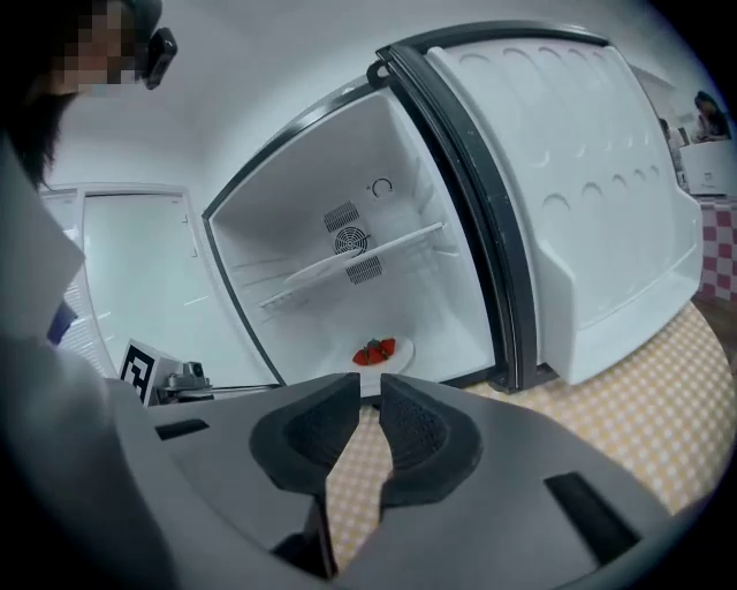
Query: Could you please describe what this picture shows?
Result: A fisheye view from behind a gripper shows an open, mostly empty white fridge with a plate of red strawberries inside, standing on a checkered surface, with a person partly visible at the left.
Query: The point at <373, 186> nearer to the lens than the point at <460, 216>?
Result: No.
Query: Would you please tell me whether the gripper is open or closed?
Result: The gripper is slightly open, with a narrow gap between its fingers.
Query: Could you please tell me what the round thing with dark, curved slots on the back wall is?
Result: It is a round fan vent.
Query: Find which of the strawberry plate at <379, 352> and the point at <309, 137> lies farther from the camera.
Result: The strawberry plate at <379, 352>.
